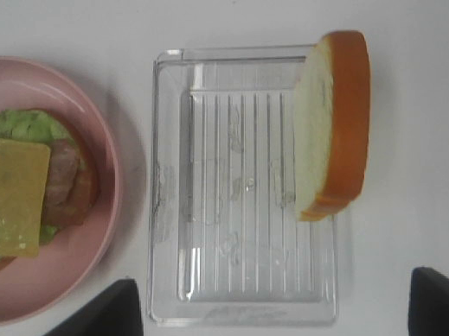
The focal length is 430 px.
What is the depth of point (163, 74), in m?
0.348
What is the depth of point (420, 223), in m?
0.336
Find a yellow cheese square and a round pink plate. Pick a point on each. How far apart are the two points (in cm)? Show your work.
Yellow cheese square: at (19, 163), depth: about 32.4 cm
Round pink plate: at (30, 284), depth: about 34.6 cm
Offset in the image plane: about 9.5 cm
Depth offset = 34.6 - 32.4 = 2.2 cm
Total distance = sqrt(offset in the image plane^2 + depth offset^2) = sqrt(9.5^2 + 2.2^2) = 9.8 cm
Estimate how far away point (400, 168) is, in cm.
34.0
